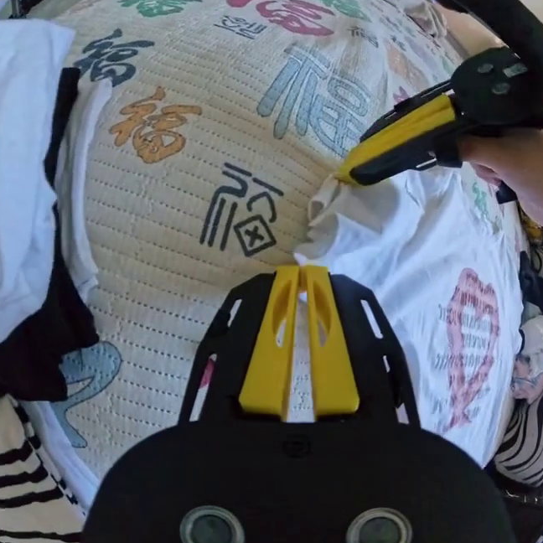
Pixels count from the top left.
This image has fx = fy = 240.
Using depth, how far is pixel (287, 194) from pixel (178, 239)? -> approx. 0.102 m
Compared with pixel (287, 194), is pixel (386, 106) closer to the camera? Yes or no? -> no
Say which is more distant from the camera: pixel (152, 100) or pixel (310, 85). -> pixel (310, 85)
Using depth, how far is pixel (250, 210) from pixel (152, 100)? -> approx. 0.141 m
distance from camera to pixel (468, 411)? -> approx. 0.301 m
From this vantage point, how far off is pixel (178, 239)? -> approx. 0.173 m
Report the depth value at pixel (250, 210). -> approx. 0.192 m
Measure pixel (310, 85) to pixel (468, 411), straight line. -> approx. 0.607 m
